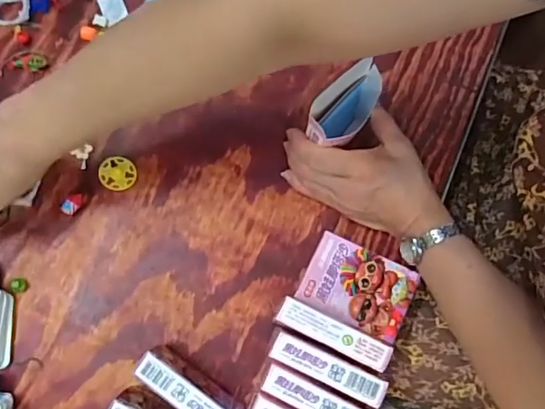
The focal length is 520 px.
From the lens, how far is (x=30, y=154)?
0.378 meters

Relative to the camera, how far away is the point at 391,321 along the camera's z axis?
443mm

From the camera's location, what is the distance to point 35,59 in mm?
507

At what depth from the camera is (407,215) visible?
0.437 m

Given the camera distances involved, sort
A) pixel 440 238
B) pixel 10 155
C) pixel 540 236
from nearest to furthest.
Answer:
pixel 540 236
pixel 10 155
pixel 440 238

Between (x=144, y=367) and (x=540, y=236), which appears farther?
(x=144, y=367)

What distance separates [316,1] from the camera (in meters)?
0.279

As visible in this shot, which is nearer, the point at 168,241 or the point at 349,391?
the point at 349,391

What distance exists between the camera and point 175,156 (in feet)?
1.648

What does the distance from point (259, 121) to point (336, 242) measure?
140 mm

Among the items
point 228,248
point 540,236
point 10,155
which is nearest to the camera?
point 540,236

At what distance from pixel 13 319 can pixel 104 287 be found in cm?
8.1

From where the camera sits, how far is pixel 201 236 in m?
0.482

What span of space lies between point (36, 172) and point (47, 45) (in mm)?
192

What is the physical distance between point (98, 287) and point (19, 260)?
0.077 meters

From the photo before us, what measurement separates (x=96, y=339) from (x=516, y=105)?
18.53 inches

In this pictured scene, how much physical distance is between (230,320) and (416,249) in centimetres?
17.4

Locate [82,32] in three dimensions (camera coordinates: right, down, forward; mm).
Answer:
(-187, -170, 510)

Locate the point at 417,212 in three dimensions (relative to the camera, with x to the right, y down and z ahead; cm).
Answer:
(12.1, 0.6, 43.2)

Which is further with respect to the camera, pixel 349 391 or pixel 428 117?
pixel 428 117

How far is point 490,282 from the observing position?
1.278 feet

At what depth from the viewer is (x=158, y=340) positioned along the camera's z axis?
459mm

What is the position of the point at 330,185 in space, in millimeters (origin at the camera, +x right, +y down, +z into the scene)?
(49, -16, 438)
